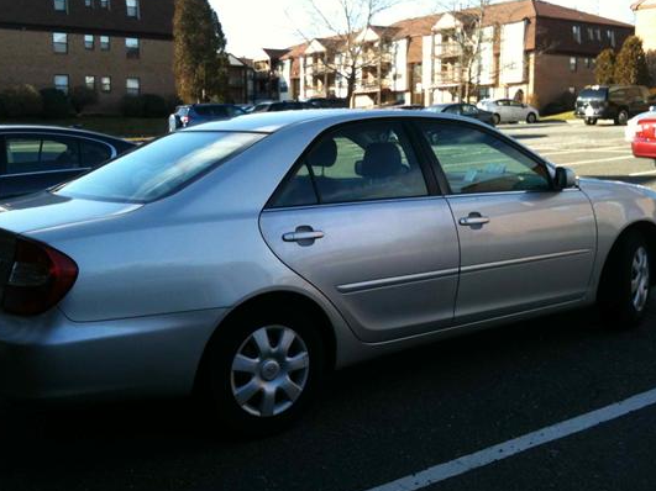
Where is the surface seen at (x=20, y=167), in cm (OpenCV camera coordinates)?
(-292, -75, 741)

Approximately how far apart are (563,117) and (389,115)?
147 feet

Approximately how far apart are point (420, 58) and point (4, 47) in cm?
3488

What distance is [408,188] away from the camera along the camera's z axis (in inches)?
167

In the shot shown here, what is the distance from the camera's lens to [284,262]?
3.62 m

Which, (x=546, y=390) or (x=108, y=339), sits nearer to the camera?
(x=108, y=339)

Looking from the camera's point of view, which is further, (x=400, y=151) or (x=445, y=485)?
(x=400, y=151)

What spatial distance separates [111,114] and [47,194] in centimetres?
5010

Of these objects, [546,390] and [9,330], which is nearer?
[9,330]

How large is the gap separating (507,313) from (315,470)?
1.70 metres

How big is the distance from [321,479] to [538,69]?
5723 centimetres

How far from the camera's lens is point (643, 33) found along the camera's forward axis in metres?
40.0

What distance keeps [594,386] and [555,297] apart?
69cm

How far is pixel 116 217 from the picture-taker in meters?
3.42

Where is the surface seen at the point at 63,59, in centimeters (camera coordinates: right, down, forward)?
(-1722, -1211, 5071)

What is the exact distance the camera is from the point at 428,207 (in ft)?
13.7

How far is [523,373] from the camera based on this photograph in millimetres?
4522

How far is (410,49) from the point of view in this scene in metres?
69.2

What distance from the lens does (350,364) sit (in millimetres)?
4025

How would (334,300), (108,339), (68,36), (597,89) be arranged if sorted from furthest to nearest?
(68,36) → (597,89) → (334,300) → (108,339)

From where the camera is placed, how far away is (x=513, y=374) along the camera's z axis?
4.51 meters

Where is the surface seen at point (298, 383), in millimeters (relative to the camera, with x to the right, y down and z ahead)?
(-144, 672, 3786)

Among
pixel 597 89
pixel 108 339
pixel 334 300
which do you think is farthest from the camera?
pixel 597 89
